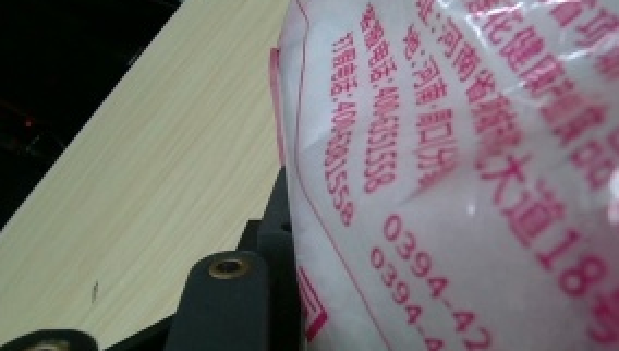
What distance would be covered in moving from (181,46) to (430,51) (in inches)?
15.35

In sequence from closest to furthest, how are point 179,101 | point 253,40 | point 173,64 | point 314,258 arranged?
point 314,258, point 253,40, point 179,101, point 173,64

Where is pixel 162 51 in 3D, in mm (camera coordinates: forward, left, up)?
(454, 133, 113)

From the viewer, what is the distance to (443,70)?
7.1 centimetres

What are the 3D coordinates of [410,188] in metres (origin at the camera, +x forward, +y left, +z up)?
(0.063, -0.014, -0.002)

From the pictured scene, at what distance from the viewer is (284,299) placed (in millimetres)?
90

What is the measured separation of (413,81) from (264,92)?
24.1cm

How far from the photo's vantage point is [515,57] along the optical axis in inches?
2.47

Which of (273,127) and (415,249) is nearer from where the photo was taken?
(415,249)

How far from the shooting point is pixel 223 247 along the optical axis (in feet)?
0.858

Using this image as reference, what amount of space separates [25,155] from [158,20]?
67.9 centimetres

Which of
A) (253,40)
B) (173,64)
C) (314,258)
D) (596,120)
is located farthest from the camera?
(173,64)

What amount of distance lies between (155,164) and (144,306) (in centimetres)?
11.2

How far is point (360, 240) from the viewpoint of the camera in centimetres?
6.9

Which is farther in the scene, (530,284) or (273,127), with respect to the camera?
(273,127)

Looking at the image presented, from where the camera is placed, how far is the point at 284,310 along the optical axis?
0.089 metres

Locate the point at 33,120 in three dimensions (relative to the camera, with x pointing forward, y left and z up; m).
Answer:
(1.728, 0.939, 0.184)

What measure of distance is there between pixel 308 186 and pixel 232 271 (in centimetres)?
2.0

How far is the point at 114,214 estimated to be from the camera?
36.0 cm

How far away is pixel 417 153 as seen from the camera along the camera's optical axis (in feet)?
0.217

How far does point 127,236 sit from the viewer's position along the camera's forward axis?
1.090 feet

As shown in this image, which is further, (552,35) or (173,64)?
(173,64)
